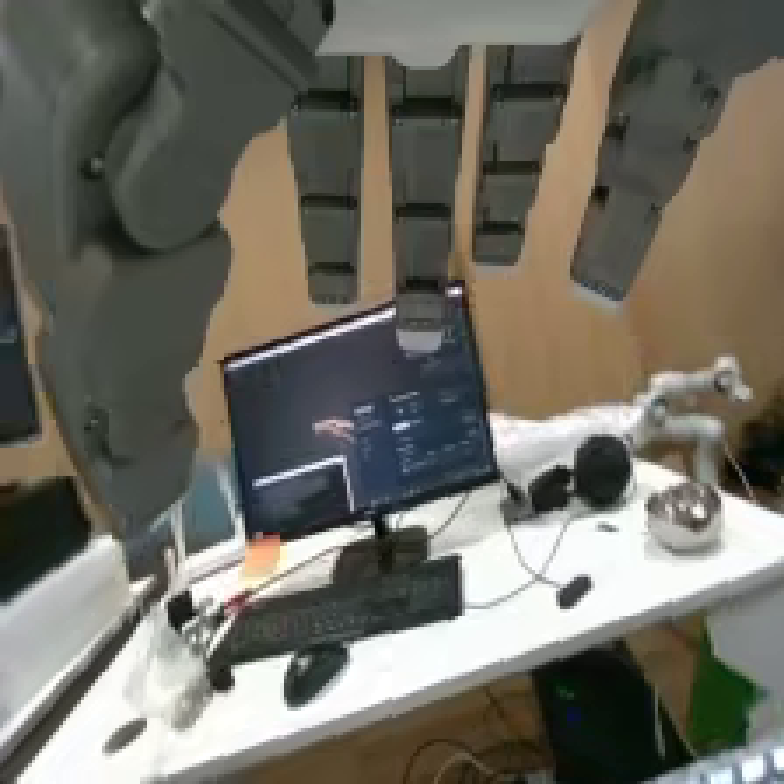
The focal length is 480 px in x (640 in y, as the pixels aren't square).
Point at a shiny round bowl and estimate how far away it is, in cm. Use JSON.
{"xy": [684, 516], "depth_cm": 75.5}
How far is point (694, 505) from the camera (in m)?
0.77
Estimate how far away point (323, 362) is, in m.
1.04
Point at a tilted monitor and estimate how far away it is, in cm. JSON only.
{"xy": [365, 421], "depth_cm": 102.3}
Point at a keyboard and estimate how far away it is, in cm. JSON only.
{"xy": [337, 614], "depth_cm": 84.9}
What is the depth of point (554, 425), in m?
1.09
